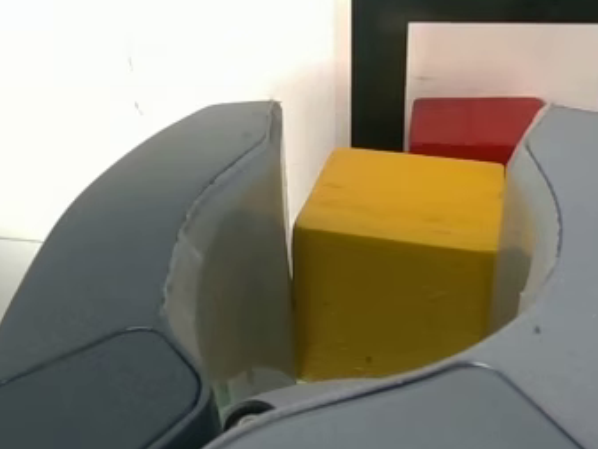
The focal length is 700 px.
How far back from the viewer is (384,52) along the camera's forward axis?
0.222 metres

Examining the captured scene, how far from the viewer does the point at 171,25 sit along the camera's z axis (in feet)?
0.755

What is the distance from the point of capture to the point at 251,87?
23.6cm

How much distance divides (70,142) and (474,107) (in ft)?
0.487

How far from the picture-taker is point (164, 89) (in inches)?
9.51

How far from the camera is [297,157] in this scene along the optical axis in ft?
0.806

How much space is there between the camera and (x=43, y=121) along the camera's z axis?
257mm

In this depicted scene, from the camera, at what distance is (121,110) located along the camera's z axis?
24.9cm

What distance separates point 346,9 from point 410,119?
0.042 metres

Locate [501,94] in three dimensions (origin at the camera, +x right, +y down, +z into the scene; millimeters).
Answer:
(65, -42, 223)

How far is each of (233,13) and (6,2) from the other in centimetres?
8.3

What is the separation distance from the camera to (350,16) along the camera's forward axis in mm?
219

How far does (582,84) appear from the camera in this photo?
0.216 meters

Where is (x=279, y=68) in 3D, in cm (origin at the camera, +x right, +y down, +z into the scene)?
(-0.7, -5.3, 23.1)

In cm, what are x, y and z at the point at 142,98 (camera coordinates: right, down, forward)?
(-5.6, -4.5, 24.5)
